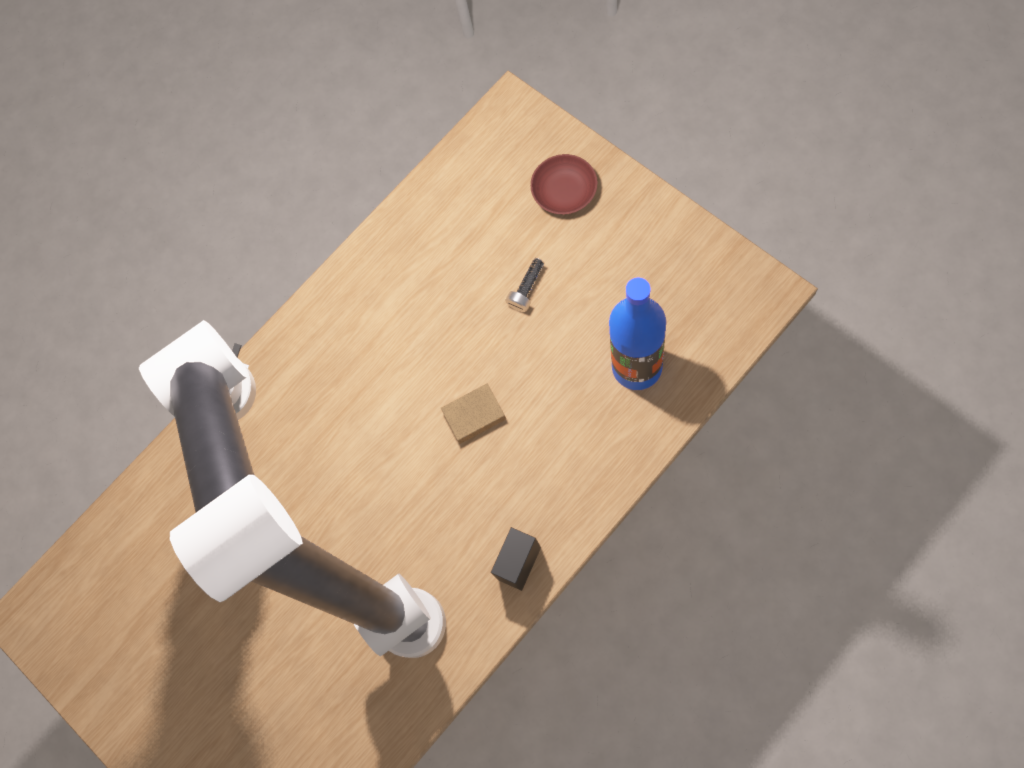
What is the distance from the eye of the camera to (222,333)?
8.335 feet

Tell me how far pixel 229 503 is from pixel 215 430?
0.122 metres

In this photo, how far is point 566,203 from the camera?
1.640 m

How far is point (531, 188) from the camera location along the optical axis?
163.2 centimetres

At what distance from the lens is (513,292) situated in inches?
61.78

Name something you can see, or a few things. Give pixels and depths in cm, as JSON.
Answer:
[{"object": "box", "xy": [516, 559], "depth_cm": 139.3}, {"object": "bolt", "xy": [525, 287], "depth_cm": 157.9}]

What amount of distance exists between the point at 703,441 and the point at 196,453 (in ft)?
5.201

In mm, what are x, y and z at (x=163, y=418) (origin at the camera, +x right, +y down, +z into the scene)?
(-844, 84, 2490)

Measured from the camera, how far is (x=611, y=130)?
2589 mm

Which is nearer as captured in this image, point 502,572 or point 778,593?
point 502,572

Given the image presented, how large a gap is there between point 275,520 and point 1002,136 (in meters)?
2.250

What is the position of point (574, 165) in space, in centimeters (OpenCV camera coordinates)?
(10.0, -35.1, 164.9)

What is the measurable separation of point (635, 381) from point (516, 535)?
289 millimetres

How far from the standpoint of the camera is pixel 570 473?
1.512 meters

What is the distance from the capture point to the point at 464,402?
5.048 feet

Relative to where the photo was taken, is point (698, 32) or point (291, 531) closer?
point (291, 531)

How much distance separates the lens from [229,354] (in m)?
1.065
